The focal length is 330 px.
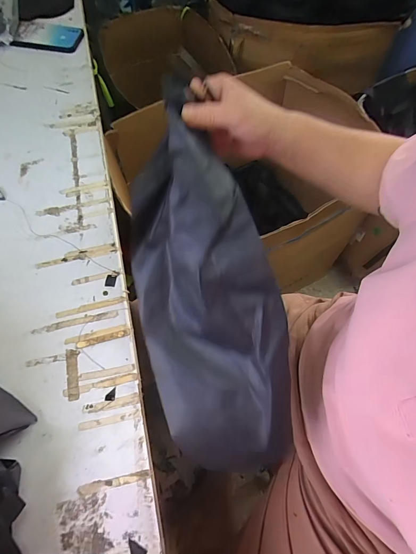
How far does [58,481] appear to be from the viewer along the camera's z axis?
15.33 inches

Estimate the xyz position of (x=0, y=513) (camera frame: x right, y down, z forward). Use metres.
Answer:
(-0.214, 0.244, 0.337)

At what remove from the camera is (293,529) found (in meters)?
0.452

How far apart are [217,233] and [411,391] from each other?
0.721ft

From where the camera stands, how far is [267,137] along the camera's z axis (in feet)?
1.222

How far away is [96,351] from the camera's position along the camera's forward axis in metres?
0.459

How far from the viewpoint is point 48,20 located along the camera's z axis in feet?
2.485

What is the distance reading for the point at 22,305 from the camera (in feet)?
1.596

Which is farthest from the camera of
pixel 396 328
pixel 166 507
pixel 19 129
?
pixel 166 507

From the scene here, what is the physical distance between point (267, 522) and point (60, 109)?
801 millimetres

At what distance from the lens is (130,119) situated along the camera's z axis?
85.2cm

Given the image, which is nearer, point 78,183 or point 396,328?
point 396,328

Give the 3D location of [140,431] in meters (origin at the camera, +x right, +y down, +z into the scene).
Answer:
(-0.086, 0.197, 0.416)

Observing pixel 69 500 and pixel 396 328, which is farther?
pixel 69 500

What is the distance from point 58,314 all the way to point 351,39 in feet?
4.558

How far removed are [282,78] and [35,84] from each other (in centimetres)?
71.0

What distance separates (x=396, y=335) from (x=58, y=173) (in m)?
0.580

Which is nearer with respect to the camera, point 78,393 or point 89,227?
point 78,393

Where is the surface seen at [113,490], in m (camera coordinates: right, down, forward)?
(-0.112, 0.253, 0.388)

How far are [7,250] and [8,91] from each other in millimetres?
376

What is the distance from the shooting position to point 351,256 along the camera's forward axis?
1199mm

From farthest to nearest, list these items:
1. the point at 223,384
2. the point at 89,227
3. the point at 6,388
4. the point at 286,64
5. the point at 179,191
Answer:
the point at 286,64
the point at 89,227
the point at 6,388
the point at 223,384
the point at 179,191

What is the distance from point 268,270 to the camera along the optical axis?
343 millimetres
